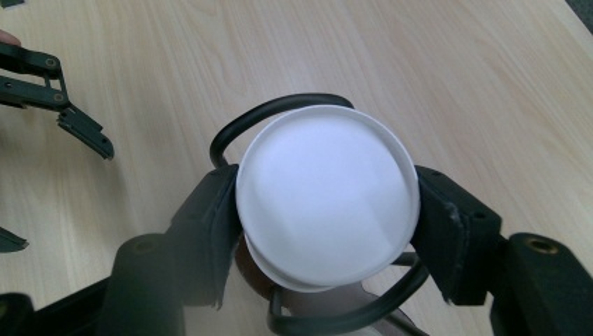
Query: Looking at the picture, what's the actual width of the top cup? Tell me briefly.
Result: 50mm or so.
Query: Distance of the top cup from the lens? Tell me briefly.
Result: About 85mm from the camera.
